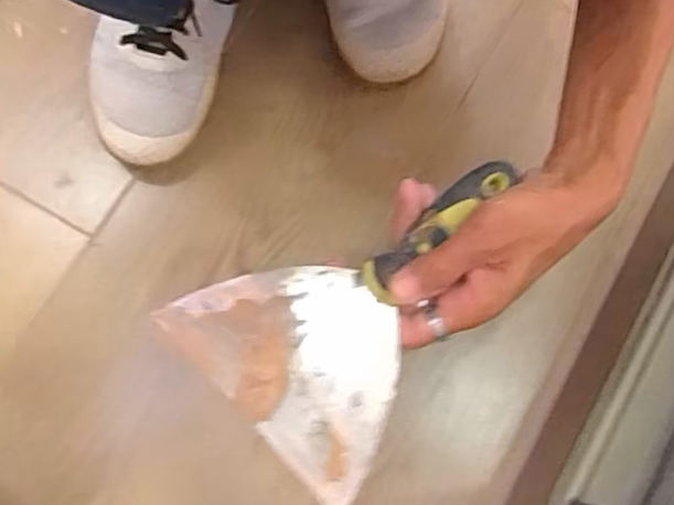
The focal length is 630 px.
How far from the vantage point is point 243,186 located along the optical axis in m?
0.53

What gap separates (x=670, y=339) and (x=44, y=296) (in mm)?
462

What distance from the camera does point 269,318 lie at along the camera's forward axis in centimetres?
34.9

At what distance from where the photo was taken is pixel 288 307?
1.153ft

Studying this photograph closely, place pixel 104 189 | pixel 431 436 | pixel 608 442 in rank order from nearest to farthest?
pixel 608 442 → pixel 431 436 → pixel 104 189

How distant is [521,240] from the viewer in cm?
33.5

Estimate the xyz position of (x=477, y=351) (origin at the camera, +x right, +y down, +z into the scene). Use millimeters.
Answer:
(109, 77, 485)

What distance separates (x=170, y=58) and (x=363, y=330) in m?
0.28

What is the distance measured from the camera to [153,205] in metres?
0.53

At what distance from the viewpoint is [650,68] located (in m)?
0.34

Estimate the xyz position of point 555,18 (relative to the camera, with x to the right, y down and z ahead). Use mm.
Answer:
(195, -209, 567)

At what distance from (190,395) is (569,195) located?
12.72 inches

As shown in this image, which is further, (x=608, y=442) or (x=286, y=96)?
(x=286, y=96)

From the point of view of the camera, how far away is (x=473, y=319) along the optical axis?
347 millimetres

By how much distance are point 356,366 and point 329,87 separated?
0.30 metres

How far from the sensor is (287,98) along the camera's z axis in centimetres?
55.4

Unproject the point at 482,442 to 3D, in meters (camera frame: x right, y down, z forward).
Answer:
(0.112, 0.146, 0.477)

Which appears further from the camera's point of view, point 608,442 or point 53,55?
point 53,55

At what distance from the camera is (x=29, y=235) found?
1.731 feet

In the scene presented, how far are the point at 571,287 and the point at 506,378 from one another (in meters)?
0.10

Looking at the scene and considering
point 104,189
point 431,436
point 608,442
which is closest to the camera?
point 608,442

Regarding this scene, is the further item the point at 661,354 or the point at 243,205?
the point at 243,205

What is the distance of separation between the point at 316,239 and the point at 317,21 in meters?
0.21
